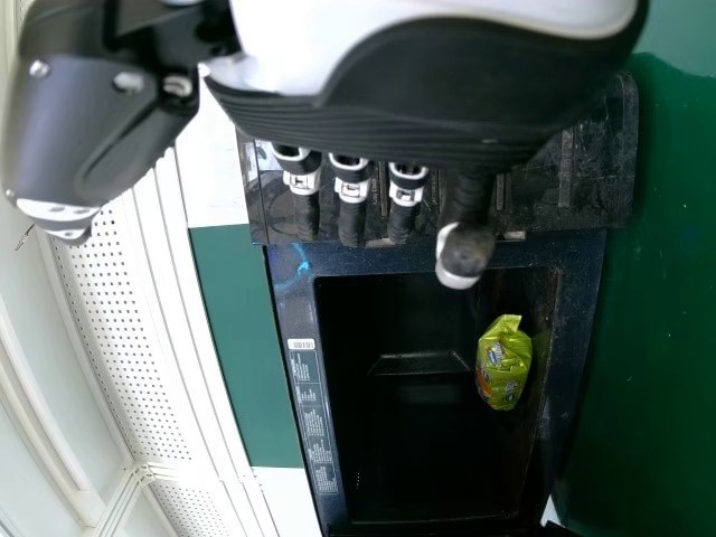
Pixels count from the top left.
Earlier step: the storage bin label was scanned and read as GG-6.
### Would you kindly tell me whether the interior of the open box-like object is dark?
Yes, its interior is dark.

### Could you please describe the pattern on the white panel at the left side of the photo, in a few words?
Rows of small dark holes

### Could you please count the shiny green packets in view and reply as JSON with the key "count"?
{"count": 1}

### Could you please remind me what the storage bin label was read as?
GG-6

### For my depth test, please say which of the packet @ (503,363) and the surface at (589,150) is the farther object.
the packet @ (503,363)

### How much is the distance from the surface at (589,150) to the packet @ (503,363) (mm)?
approximately 187 mm

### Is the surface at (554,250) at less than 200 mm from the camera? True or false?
false

